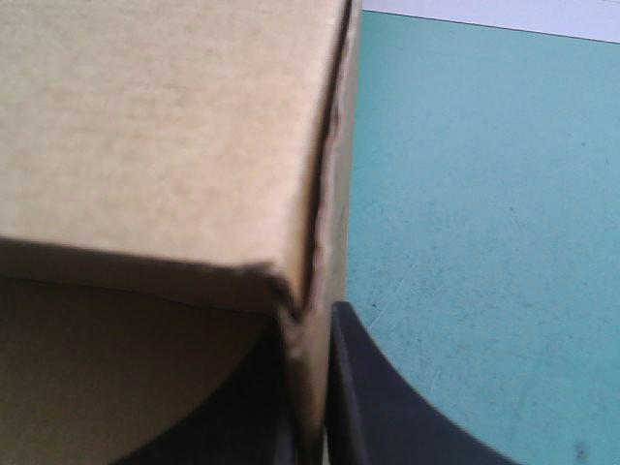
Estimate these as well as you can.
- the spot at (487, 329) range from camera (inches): 11
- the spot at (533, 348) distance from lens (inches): 10
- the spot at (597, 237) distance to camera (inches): 12
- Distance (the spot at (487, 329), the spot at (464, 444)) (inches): 9
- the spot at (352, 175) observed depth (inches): 14
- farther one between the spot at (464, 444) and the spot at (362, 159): spot at (362, 159)
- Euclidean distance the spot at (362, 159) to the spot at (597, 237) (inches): 6
